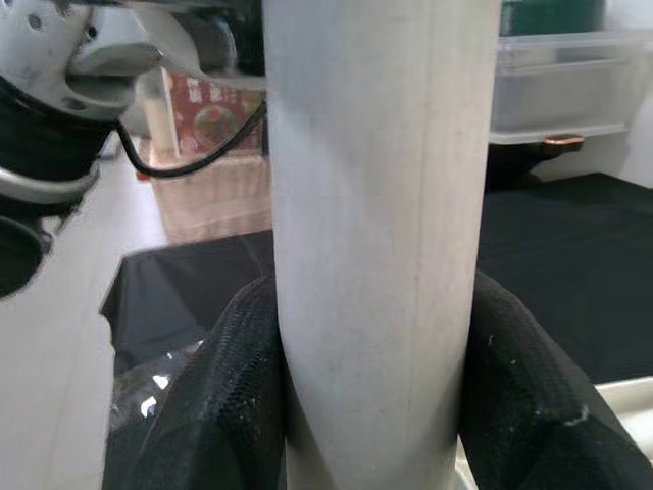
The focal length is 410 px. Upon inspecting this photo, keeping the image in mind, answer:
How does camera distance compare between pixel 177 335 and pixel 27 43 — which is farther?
pixel 177 335

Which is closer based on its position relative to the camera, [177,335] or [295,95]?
[295,95]

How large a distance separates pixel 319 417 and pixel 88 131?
191 mm

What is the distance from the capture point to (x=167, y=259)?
498 millimetres

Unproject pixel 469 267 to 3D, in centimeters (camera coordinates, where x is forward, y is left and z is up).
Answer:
(6.6, -2.3, -0.5)

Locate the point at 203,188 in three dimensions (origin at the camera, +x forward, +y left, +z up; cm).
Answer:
(64.3, 19.2, 7.9)

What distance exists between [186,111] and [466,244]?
24.17 inches

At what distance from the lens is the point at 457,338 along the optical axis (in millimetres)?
67

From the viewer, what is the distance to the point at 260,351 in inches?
2.52

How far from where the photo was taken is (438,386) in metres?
0.067

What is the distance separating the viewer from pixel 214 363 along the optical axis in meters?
0.061

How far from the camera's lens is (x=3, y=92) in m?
0.182

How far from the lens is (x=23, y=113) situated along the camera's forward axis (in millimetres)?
189

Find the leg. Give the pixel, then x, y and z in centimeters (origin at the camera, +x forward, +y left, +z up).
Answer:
[372, 235], at (5.7, -0.6, 0.0)

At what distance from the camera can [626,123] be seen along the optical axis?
0.715m

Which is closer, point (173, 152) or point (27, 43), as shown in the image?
point (27, 43)

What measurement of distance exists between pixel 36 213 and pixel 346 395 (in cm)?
22.8

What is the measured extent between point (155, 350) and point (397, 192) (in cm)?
36.9
